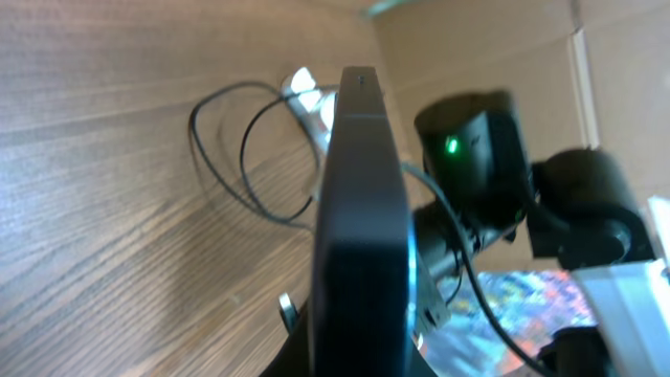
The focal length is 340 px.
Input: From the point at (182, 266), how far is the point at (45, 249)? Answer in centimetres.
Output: Roughly 11.7 cm
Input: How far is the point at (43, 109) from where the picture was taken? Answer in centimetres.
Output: Roughly 27.4 cm
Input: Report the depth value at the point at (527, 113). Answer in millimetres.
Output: Roughly 847 mm
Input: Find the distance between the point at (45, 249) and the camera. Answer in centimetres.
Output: Roughly 26.0 cm
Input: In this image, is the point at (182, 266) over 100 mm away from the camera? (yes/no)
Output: Yes
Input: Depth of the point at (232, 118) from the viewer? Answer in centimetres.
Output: Roughly 44.4 cm
